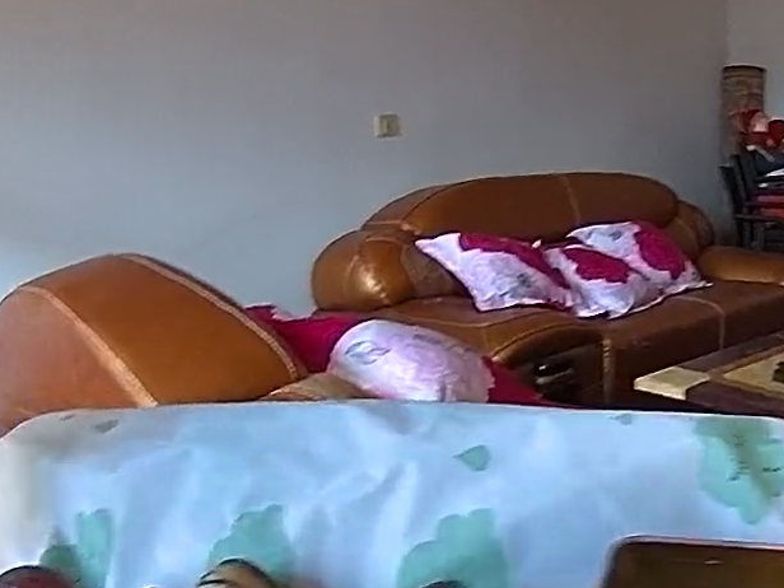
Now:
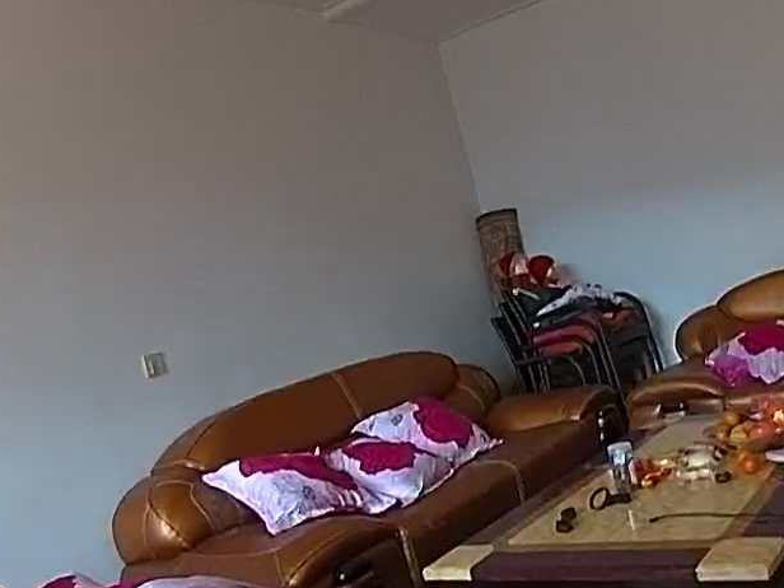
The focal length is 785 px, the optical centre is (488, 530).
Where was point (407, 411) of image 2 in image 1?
[627, 230]
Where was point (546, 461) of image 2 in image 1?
[749, 315]
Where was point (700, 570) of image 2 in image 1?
out of view
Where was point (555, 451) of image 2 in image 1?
[758, 309]
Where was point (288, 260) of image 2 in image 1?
[537, 58]
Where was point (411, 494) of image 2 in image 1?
[620, 308]
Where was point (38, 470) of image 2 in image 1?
[250, 201]
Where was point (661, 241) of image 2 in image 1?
out of view
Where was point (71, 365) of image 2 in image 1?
[304, 108]
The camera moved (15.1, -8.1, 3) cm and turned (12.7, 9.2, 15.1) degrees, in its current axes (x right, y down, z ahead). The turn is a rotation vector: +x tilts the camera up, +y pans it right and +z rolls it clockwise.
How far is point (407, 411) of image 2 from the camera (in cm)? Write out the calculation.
Same point in image 1: (627, 230)
Lens distortion: too large to triangulate
Depth ~ 318.3 cm
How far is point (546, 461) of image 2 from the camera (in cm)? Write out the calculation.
Same point in image 1: (749, 315)
Lens distortion: too large to triangulate
Depth ~ 310.3 cm
